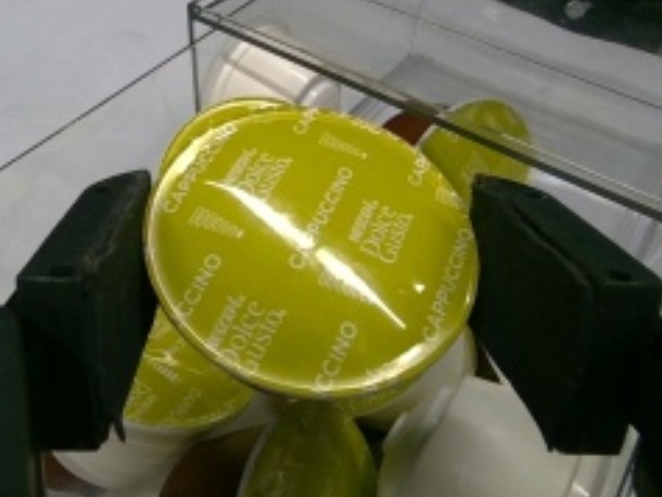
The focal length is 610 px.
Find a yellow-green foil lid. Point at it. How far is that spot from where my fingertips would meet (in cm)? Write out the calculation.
Where the fingertips would meet: pixel (309, 233), depth ≈ 11.2 cm
Yellow-green foil lid: pixel (308, 230), depth ≈ 8.7 cm
Ahead = object depth − fingertip depth = 8.7 − 11.2 = -2.5 cm
Right of the fingertips ≈ -0.2 cm
Down from the fingertips ≈ -0.2 cm
Total distance = √(ahead² + right² + down²) = √((-2.5)² + (-0.2)² + (-0.2)²) = 2.5 cm
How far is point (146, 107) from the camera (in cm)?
17.6
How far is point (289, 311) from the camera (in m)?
0.081
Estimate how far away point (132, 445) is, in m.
0.122
